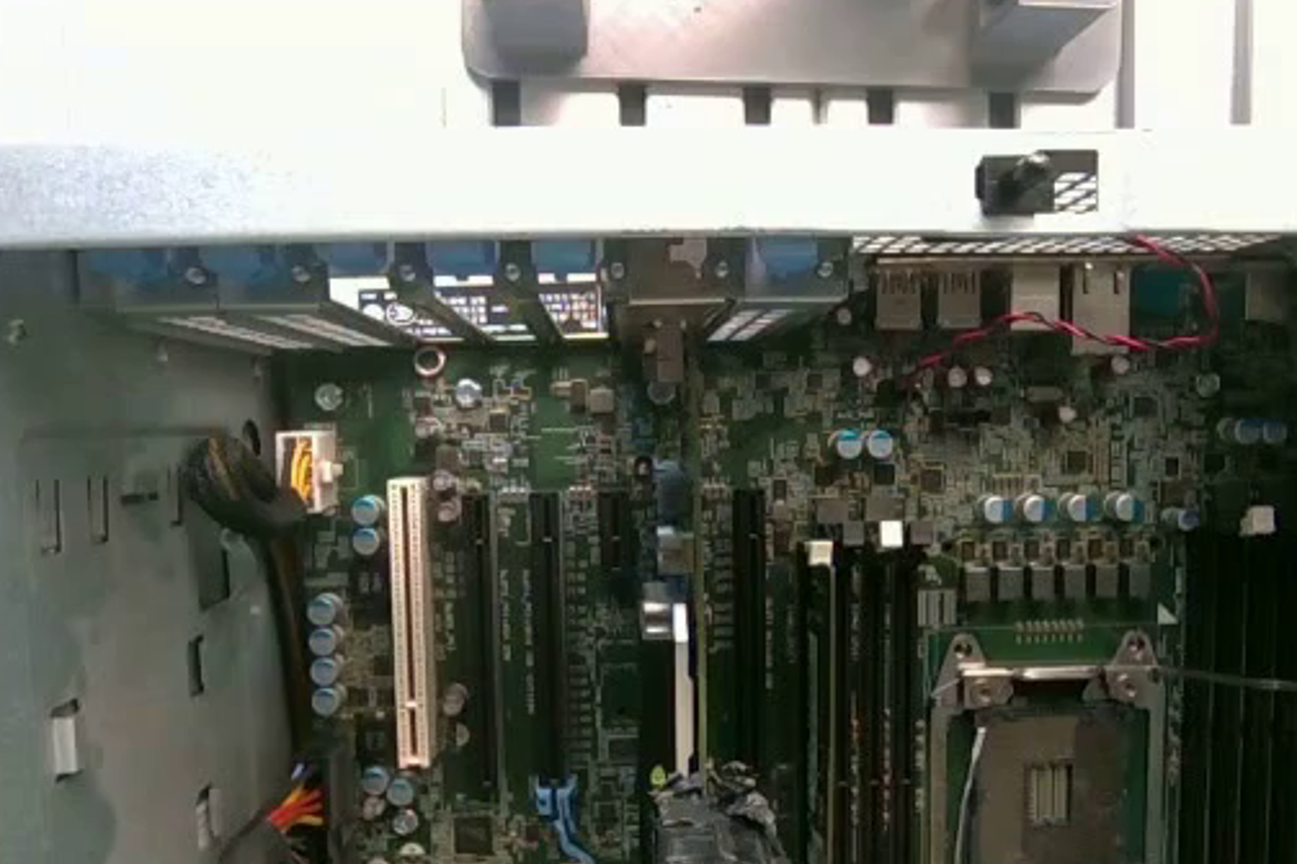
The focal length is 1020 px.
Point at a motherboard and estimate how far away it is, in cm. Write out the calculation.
Pixel: (844, 571)
Opposite edges: (308, 607), (1187, 589)
Apparent size = sqrt((1187 - 308)^2 + (607 - 589)^2) = 879 px
True size: about 27.7 cm
Depth = focal length * true size / apparent size = 1020 * 27.7 / 879 = 32.1 cm
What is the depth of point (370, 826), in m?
0.32
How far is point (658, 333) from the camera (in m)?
0.25
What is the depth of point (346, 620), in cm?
31.3
